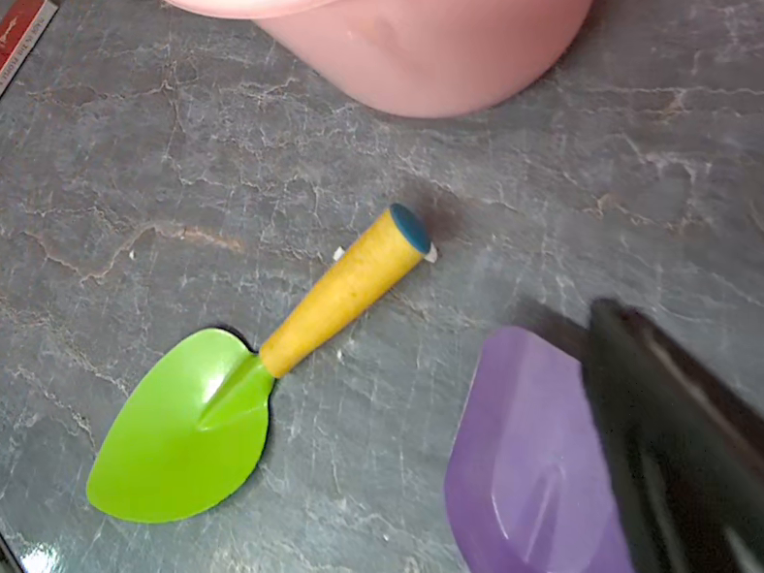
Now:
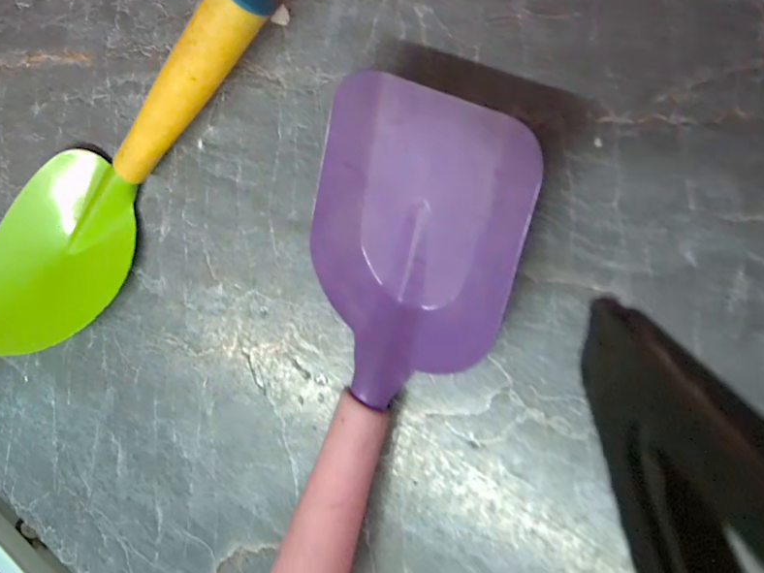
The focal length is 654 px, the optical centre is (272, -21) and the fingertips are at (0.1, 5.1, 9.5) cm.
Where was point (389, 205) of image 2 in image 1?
[523, 461]
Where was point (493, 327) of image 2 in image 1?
out of view
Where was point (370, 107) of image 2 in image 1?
[515, 363]
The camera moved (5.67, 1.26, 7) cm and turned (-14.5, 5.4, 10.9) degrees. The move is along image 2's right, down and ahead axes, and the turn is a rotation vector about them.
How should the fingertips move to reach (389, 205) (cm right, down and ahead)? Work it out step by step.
In image 1: (523, 461)
Lens distortion: small
Corrected for the turn = (523, 461) rotated by (14.5, -5.4, -10.9) degrees = (487, 192)
Shift in x = 487 - 389 = 98 px
Pixels from centre = 487 - 272 = 215 px
Depth = (focal length * move right - pixels from centre * move ahead) / shift = (654 * 5.67 - 215 * 7) / 98 = (3708.18 - 1505) / 98 = 2203.18 / 98 = 22.5 cm
Right of the camera: about 4.0 cm
Down from the camera: about 7.3 cm
Offset = (right, down, depth) - fingertips = (4.0, 7.3, 22.5) - (0.1, 5.1, 9.5) = (3.9, 2.2, 13.0) cm
Between the fingers? no
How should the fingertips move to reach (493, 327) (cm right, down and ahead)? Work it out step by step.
In image 1: out of view, so can't triangulate
Depth: about 20.1 cm
Right of the camera: about 6.8 cm
Down from the camera: about 10.0 cm
Offset = (right, down, depth) - fingertips = (6.8, 10.0, 20.1) - (0.1, 5.1, 9.5) = (6.7, 4.9, 10.6) cm
Between the fingers? no
